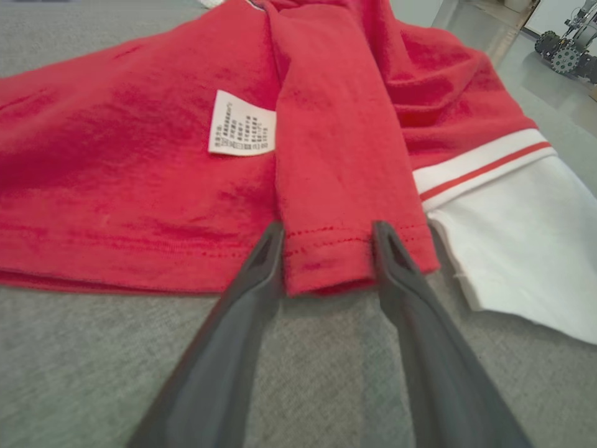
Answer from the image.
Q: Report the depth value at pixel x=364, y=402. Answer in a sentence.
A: Seen from the camera, pixel x=364, y=402 lies at a depth of 9 centimetres.
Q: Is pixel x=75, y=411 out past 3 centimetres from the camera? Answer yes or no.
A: Yes
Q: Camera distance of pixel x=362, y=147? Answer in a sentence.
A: The estimated depth of pixel x=362, y=147 from the camera is 12 centimetres.
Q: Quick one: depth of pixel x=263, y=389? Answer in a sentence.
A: Measured from the camera, pixel x=263, y=389 is 8 centimetres away.
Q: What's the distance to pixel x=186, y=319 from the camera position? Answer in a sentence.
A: Measured from the camera, pixel x=186, y=319 is 9 centimetres away.
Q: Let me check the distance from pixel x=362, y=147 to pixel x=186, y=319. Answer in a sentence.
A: The distance from pixel x=362, y=147 to pixel x=186, y=319 is 9 centimetres.
